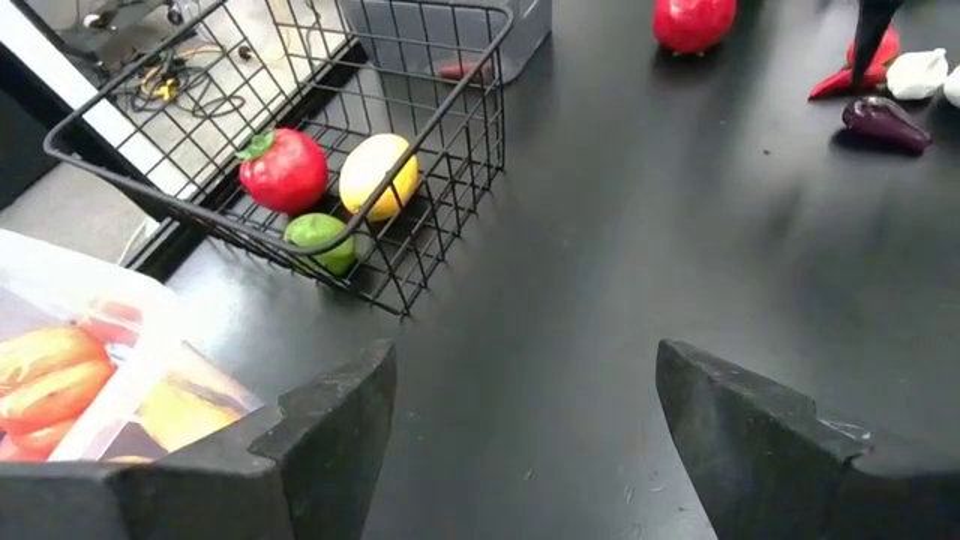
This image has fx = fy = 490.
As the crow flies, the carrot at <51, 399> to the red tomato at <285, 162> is 21 cm.
